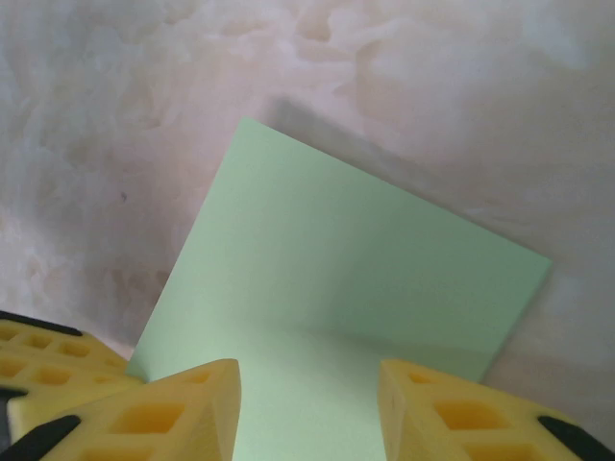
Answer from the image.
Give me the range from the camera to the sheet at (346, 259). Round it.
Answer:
4 in
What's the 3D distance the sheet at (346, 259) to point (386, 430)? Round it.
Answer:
2 in
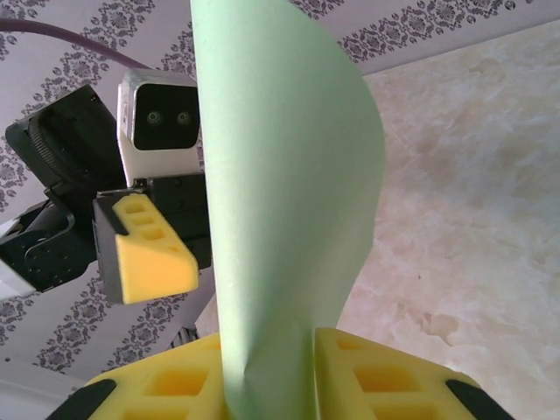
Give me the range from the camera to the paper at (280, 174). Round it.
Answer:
3 in
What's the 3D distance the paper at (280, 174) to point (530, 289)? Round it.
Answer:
13 in
